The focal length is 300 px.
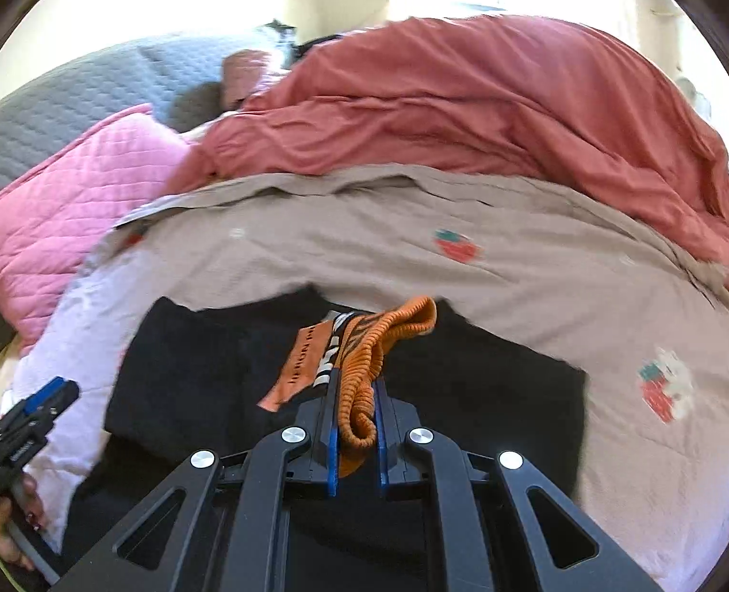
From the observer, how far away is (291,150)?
46.3 centimetres

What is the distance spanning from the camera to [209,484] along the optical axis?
51 millimetres

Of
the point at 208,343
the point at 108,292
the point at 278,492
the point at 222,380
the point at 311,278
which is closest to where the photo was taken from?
the point at 278,492

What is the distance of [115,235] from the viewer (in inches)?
16.01

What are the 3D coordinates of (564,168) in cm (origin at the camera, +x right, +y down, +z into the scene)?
(33.2, -21.3, 36.8)

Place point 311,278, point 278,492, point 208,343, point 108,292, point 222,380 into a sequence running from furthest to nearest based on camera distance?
point 108,292, point 311,278, point 208,343, point 222,380, point 278,492

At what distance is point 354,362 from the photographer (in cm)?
10.9

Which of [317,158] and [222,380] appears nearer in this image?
[222,380]

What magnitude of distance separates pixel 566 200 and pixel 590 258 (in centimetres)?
11.0

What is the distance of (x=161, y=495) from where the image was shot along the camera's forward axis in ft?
0.143

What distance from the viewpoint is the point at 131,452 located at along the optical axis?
6.39 inches

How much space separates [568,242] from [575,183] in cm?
14.3

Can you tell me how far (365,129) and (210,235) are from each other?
0.313 meters

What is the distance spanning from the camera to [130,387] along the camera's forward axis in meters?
0.195

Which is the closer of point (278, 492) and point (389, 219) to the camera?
point (278, 492)

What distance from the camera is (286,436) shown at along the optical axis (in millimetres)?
73

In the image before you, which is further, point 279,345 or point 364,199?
point 364,199

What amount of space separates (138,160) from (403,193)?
0.637m

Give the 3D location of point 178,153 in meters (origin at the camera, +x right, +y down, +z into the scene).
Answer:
(-0.466, -0.366, 0.571)

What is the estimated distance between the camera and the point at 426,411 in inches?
7.79

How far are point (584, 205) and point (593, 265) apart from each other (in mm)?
114

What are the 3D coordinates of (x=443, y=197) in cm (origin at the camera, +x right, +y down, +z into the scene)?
(12.0, -15.0, 41.8)

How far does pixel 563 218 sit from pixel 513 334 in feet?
0.762
